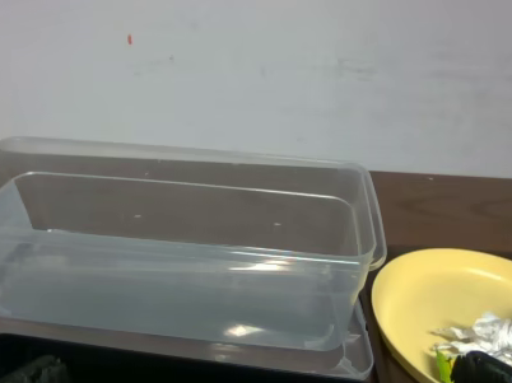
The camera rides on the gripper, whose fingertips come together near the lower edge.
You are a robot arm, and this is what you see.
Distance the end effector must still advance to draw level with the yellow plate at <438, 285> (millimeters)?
246 millimeters

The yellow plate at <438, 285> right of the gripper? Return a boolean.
true

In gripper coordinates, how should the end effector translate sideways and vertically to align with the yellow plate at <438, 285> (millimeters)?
right: 164 millimeters and down: 139 millimeters

